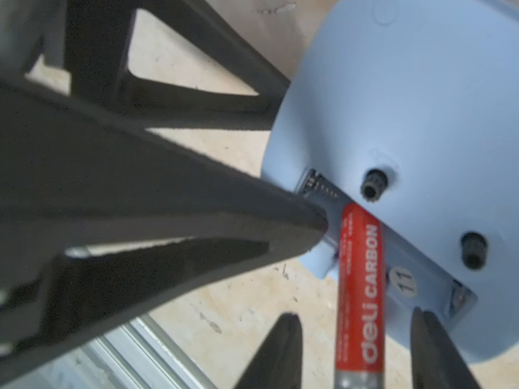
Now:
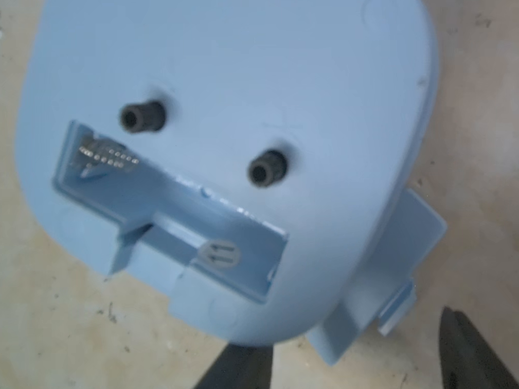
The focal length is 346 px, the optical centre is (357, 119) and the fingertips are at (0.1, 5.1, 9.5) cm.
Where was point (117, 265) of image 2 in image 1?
[325, 272]
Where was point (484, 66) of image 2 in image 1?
out of view
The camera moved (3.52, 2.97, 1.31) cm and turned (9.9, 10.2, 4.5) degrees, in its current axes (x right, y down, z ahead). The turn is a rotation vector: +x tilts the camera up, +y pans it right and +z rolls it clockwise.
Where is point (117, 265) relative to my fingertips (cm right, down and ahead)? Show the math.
In image 1: (325, 272)
Lens distortion: small
With the camera's turn undone = (325, 272) rotated by (-9.9, -10.2, -4.5) degrees = (271, 362)
Parallax in x = 271 - 117 = 154 px
Pixels from centre = 271 - 357 = -86 px
Depth = (focal length · move right - pixels from centre · move ahead) / parallax = (346 · 3.52 - (-86) · 1.31) / 154 = (1217.92 - (-112.66)) / 154 = 1330.58 / 154 = 8.6 cm
Right of the camera ≈ -6.0 cm
Down from the camera ≈ 3.4 cm
From the fingertips = (right, down, depth) - fingertips = (-6.0, 3.4, 8.6) - (0.1, 5.1, 9.5) = (-6.1, -1.7, -0.9) cm
Between the fingers? no
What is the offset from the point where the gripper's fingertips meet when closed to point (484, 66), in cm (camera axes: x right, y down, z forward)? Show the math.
In image 1: out of view, so can't triangulate
Depth by eye ≈ 9.8 cm
Right of the camera = (x - centre x) · depth / focal length = (484 - 357) · 9.8 / 346 = 3.6 cm
Down from the camera = (y - centre y) · depth / focal length = (66 - 119) · 9.8 / 346 = -1.5 cm
From the fingertips = (right, down, depth) - fingertips = (3.6, -1.5, 9.8) - (0.1, 5.1, 9.5) = (3.5, -6.6, 0.3) cm
Between the fingers? no
